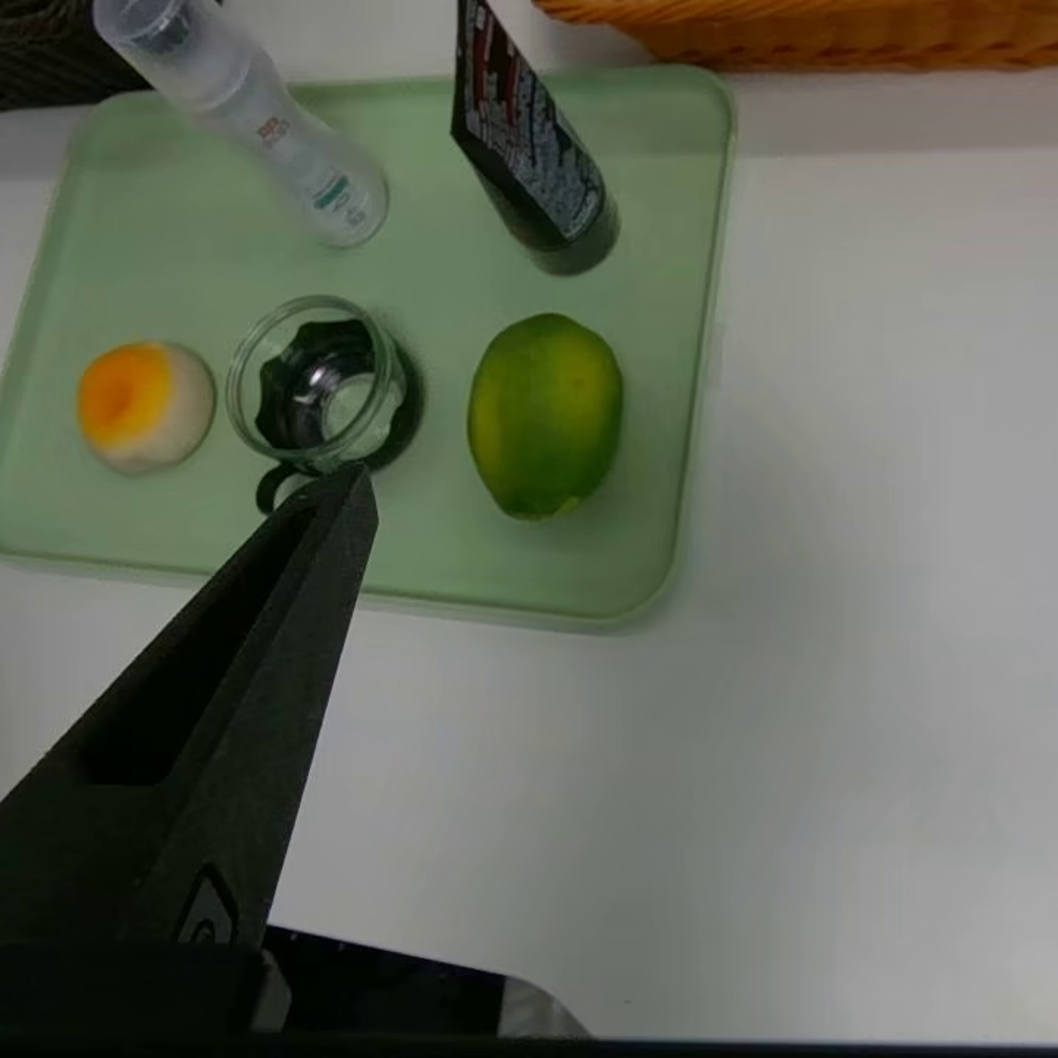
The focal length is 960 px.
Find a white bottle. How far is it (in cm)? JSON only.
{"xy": [200, 60], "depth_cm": 35.3}
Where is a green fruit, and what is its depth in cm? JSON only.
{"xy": [547, 384], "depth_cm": 36.4}
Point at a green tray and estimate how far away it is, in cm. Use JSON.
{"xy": [181, 252], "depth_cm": 50.0}
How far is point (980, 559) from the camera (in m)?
0.373
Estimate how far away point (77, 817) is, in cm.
6.9
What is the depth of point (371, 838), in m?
0.404
